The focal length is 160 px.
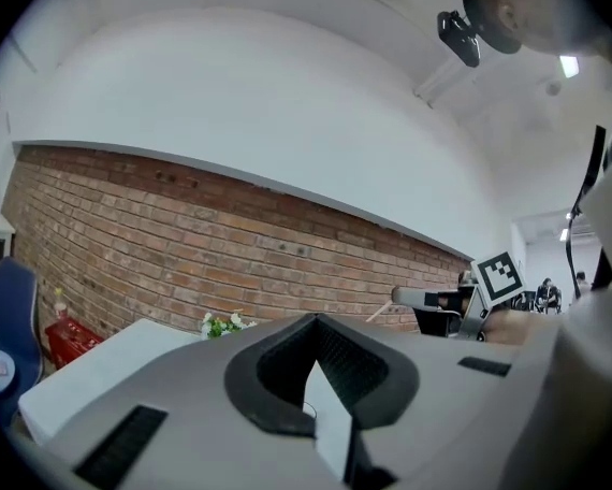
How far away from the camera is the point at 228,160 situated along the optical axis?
1.678 ft

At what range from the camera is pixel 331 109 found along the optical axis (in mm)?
640

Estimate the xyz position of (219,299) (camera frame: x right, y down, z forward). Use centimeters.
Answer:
(-35.4, 22.5, 61.1)

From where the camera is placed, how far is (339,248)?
2.539 ft

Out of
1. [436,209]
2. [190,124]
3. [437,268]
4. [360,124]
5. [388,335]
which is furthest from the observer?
[437,268]

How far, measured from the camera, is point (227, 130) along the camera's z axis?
508mm

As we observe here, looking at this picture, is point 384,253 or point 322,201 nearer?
point 322,201

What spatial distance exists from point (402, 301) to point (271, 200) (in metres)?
0.625

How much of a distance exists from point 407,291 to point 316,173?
53.8 centimetres

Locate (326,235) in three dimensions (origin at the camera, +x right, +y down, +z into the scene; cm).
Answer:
(9.9, -4.3, 75.7)

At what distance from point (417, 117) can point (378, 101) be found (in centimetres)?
40.2

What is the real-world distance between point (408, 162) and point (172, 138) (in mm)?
1163

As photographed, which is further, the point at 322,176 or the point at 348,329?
the point at 322,176

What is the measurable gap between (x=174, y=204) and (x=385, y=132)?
3.691 ft

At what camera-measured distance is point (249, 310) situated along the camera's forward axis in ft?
2.108

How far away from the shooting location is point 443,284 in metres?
1.035

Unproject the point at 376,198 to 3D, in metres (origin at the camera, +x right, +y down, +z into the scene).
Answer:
(0.322, -0.213, 0.686)

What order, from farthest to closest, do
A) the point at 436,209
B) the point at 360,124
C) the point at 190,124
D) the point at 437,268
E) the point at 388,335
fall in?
1. the point at 437,268
2. the point at 436,209
3. the point at 360,124
4. the point at 190,124
5. the point at 388,335

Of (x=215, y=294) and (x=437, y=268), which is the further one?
(x=437, y=268)

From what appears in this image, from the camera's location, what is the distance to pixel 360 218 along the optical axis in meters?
0.815

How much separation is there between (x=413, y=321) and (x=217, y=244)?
123.6 centimetres

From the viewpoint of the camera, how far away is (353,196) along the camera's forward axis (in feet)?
2.134

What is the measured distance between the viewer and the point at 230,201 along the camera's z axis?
641 millimetres
